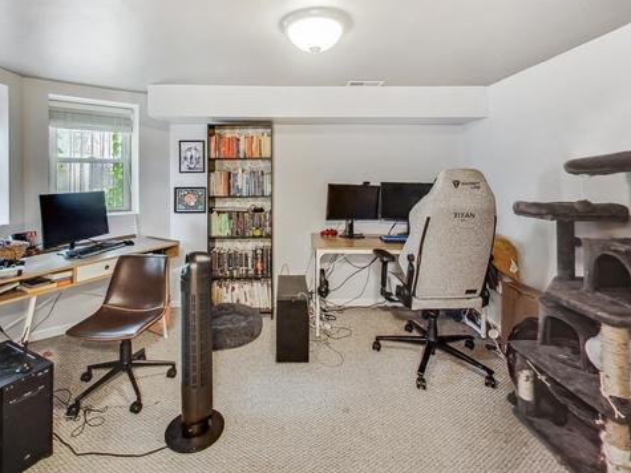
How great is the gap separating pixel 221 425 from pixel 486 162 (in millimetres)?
3000

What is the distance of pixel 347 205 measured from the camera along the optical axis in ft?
10.6

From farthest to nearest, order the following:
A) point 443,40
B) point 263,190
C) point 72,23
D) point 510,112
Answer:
point 263,190 → point 510,112 → point 443,40 → point 72,23

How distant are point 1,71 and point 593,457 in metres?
4.38

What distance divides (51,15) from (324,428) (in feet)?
8.67

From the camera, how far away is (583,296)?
1.59m

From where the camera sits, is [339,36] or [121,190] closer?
[339,36]

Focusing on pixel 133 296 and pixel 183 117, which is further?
pixel 183 117

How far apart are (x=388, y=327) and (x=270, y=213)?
157cm

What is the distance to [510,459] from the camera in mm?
1741

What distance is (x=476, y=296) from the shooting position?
7.65 ft

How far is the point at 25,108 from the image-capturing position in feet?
8.05

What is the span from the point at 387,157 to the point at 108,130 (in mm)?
2764

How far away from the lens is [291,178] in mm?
3381

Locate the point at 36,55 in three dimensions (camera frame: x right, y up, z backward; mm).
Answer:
(-1908, 1240, -2056)

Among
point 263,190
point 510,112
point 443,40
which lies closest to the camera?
point 443,40

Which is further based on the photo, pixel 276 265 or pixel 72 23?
pixel 276 265

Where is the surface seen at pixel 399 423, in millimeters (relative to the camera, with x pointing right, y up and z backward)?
(459, -1040, -1938)

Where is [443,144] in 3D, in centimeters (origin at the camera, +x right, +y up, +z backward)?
(131, 97, -348)

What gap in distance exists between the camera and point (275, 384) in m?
2.23

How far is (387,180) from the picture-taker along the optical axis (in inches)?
136

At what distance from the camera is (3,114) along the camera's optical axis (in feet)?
7.56

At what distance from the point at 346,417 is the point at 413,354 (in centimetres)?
93
